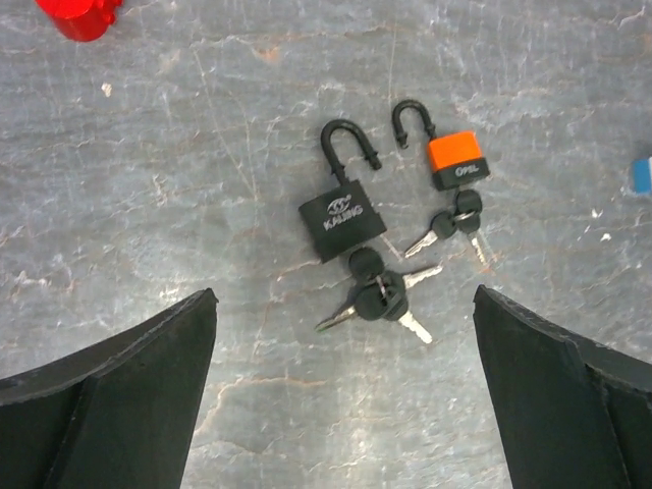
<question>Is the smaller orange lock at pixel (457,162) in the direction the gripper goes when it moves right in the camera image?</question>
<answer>yes</answer>
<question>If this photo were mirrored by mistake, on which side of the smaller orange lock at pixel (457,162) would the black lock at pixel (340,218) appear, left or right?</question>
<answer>right</answer>
